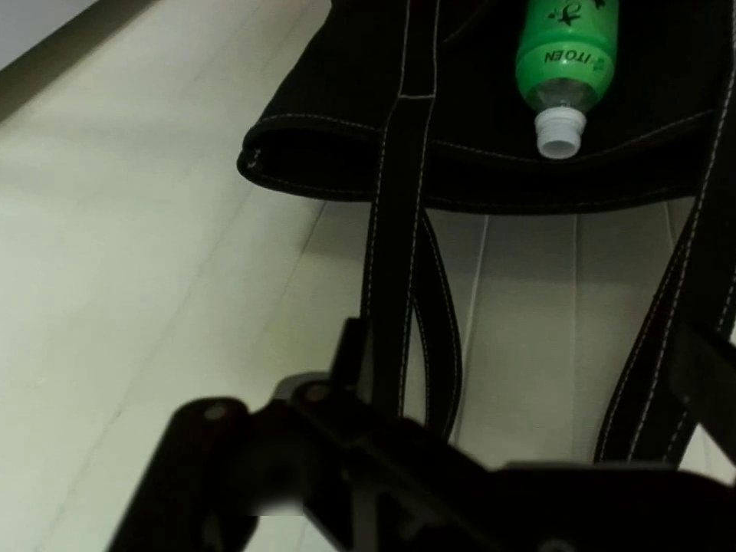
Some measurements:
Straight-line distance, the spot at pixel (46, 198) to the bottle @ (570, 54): 535mm.
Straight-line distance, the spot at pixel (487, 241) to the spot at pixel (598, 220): 106mm.
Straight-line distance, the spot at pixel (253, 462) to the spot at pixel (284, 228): 450mm.
